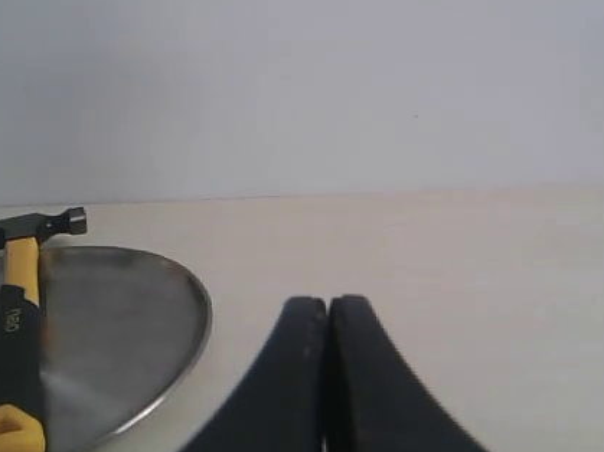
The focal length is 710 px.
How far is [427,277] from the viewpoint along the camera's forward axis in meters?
0.572

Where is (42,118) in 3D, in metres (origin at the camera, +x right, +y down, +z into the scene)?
(-0.251, -0.105, 0.693)

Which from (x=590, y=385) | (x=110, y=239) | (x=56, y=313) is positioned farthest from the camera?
(x=110, y=239)

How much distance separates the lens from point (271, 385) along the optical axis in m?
0.090

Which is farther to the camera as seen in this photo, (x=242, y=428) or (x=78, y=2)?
(x=78, y=2)

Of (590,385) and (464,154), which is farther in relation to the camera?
(464,154)

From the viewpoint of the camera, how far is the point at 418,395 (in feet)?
0.290

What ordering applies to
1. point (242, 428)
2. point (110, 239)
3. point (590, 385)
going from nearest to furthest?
point (242, 428)
point (590, 385)
point (110, 239)

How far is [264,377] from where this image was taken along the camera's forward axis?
0.299 ft

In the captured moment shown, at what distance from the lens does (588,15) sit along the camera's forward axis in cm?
63.4

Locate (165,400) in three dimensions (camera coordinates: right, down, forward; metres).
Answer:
(-0.085, 0.109, 0.464)

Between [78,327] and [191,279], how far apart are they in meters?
0.087

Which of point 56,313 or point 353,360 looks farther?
point 56,313

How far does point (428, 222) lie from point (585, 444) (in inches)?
10.91

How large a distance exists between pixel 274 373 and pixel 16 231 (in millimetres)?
543

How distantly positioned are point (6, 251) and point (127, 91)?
0.196m

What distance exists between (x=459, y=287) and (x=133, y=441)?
262 millimetres

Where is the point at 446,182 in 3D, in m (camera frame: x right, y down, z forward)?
(0.147, -0.045, 0.720)

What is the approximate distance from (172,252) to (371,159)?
217 mm

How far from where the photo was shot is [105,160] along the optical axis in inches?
28.12

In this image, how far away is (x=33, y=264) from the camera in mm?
545

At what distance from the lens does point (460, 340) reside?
1.637ft

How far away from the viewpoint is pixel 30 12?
641 mm
